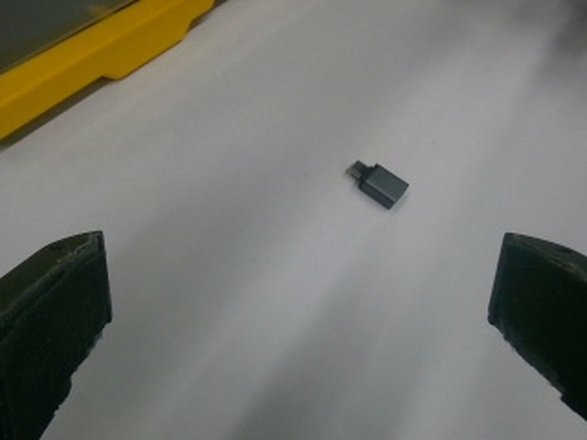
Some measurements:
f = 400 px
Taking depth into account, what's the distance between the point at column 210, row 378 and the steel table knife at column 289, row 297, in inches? Not visible.
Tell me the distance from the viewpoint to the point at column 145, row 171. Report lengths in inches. 7.1 inches.
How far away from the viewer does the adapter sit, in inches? 7.4 inches.
